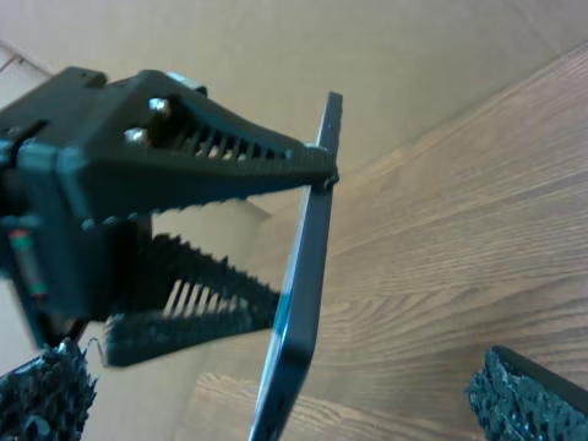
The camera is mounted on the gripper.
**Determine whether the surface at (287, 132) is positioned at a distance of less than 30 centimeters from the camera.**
No.

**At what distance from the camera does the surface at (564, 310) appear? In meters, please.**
It's roughly 0.285 meters from the lens.

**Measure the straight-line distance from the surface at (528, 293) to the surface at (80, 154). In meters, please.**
Estimated: 0.331 meters.

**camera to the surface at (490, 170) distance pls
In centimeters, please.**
41.5 centimeters or so.

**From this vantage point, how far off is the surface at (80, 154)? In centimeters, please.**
Roughly 9.6 centimeters from the viewpoint.

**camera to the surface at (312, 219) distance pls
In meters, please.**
Roughly 0.127 meters from the viewpoint.

